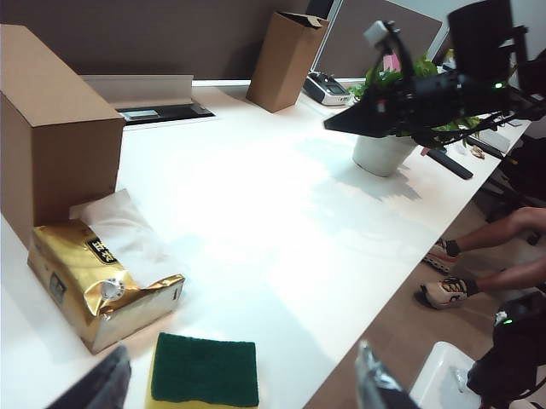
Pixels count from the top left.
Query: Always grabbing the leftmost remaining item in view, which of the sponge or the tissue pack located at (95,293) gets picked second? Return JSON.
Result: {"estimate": "the sponge"}
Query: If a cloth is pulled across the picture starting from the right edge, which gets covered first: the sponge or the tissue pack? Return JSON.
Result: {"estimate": "the sponge"}
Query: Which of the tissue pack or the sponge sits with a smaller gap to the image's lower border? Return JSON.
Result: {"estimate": "the sponge"}
